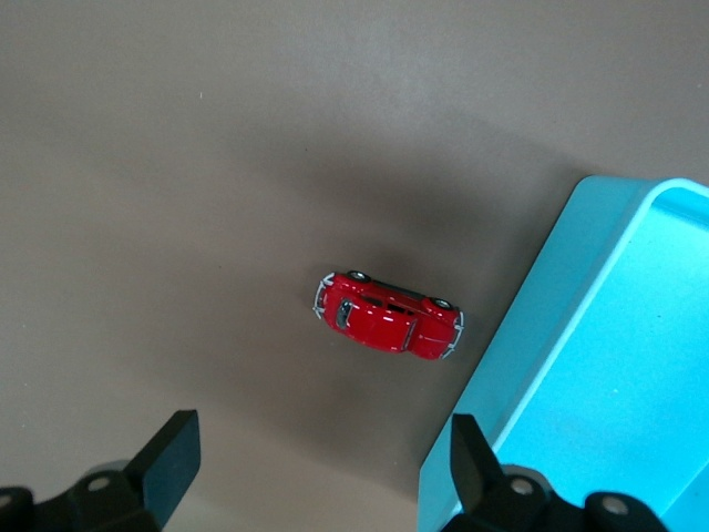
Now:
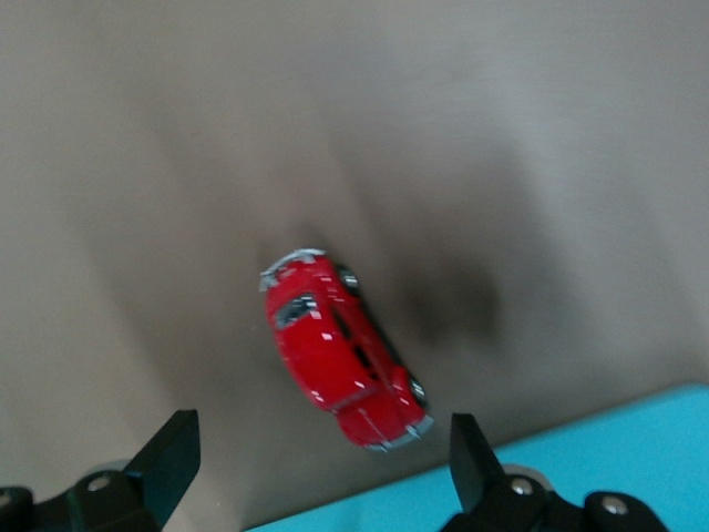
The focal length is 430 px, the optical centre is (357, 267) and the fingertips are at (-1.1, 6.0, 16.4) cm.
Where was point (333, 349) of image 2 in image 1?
[378, 316]
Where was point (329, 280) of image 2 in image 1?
[348, 285]
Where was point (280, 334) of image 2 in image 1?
[348, 332]
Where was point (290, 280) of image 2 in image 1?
[329, 301]
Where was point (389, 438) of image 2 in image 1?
[449, 340]
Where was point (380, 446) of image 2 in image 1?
[448, 349]
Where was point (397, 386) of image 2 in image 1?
[429, 309]
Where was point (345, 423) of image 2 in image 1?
[418, 351]
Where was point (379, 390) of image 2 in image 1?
[420, 318]
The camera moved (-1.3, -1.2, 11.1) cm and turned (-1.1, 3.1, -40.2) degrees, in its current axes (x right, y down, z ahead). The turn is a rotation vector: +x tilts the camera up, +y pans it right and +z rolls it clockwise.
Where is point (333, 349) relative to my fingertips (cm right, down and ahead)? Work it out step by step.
Match in image 1: (378, 316)
Lens distortion: small
Corrected for the turn = (378, 316) rotated by (1.1, -3.1, 40.2) degrees = (323, 302)
Disparity in y = 302 - 349 = -47 px
Pixels from centre = 302 - 267 = 35 px
Depth = (focal length * move down - pixels from centre * move ahead) / disparity = (430 * (-1.2) - 35 * 11.1) / (-47) = (-516 - 388.5) / (-47) = -904.5 / (-47) = 19.2 cm
Right of the camera = (x - centre x) * depth / focal length = (333 - 357) * 19.2 / 430 = -1.1 cm
Down from the camera = (y - centre y) * depth / focal length = (349 - 267) * 19.2 / 430 = 3.7 cm
Offset = (right, down, depth) - fingertips = (-1.1, 3.7, 19.2) - (-1.1, 6.0, 16.4) = (0.0, -2.3, 2.8) cm
Is that point where the fingertips would close? no
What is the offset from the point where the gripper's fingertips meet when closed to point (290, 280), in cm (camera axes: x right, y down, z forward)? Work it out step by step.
Match in image 1: (329, 301)
Lens distortion: small
Corrected for the turn = (329, 301) rotated by (1.1, -3.1, 40.2) degrees = (295, 259)
Disparity in y = 259 - 280 = -21 px
Pixels from centre = 259 - 267 = -8 px
Depth = (focal length * move down - pixels from centre * move ahead) / disparity = (430 * (-1.2) - (-8) * 11.1) / (-21) = (-516 - (-88.8)) / (-21) = -427.2 / (-21) = 20.3 cm
Right of the camera = (x - centre x) * depth / focal length = (290 - 357) * 20.3 / 430 = -3.2 cm
Down from the camera = (y - centre y) * depth / focal length = (280 - 267) * 20.3 / 430 = 0.6 cm
Offset = (right, down, depth) - fingertips = (-3.2, 0.6, 20.3) - (-1.1, 6.0, 16.4) = (-2.1, -5.4, 3.9) cm
Is that point where the fingertips would close? no
